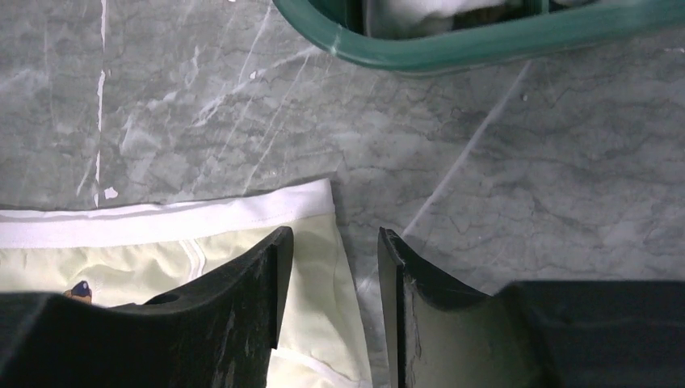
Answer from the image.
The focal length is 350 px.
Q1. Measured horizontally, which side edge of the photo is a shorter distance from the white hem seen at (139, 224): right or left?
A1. Left

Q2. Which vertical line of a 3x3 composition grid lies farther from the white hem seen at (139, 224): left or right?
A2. Right

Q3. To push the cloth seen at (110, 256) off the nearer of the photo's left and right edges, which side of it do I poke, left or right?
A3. Right

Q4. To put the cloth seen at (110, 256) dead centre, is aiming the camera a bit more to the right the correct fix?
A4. No

